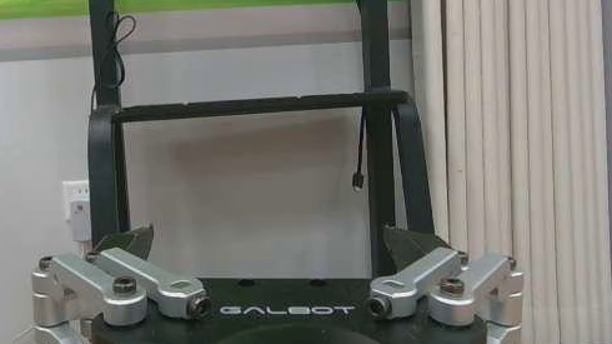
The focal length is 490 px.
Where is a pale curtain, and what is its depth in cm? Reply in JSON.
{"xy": [508, 70], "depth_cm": 95.2}
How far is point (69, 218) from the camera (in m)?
1.011
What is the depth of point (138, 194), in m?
1.033
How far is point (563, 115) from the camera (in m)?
0.958
